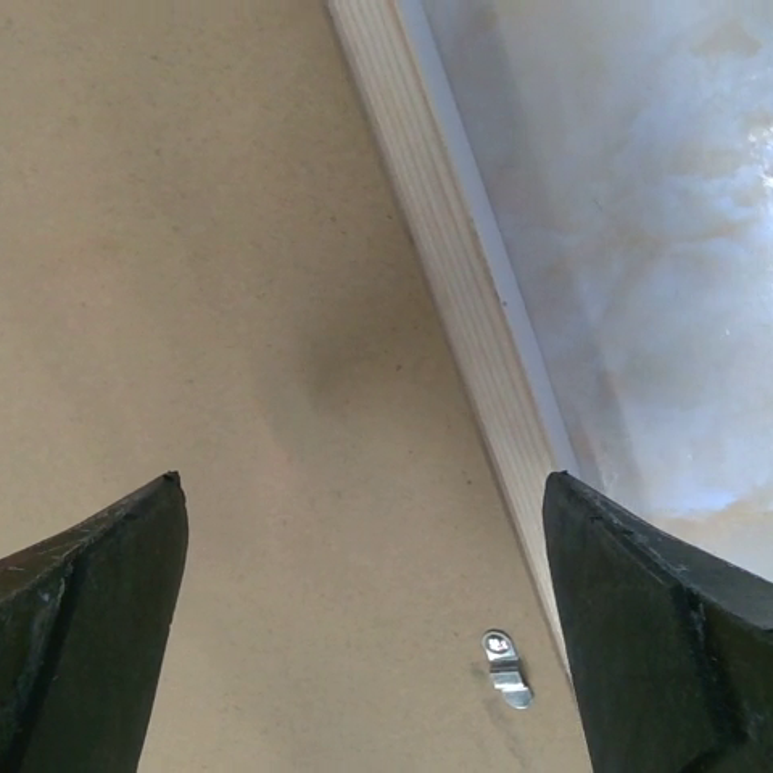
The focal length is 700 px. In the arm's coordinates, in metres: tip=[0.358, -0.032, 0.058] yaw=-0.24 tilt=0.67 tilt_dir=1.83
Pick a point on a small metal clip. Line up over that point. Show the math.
Small metal clip: pixel (500, 648)
Going straight down, the gripper lands at: (423, 425)
Gap right in the picture ≈ 0.025 m
Gap up in the picture ≈ -0.067 m
Picture right, in the arm's axes = (cos(yaw), sin(yaw)) = (cos(-0.24), sin(-0.24)) = (0.971, -0.238)
Picture up, in the arm's axes = (-sin(yaw), cos(yaw)) = (0.238, 0.971)
Move = gap right × picture right + gap up × picture up = 0.025 × (0.971, -0.238) + (-0.067) × (0.238, 0.971) = (0.008, -0.071) m
Target = tip + move = (0.358, -0.032) + (0.008, -0.071) = (0.366, -0.103) m
Length of the move = √(0.008² + (-0.071)²) = 0.071 m
Lined up already (within 0.02 m)? 0.071 ≥ 0.02, so no
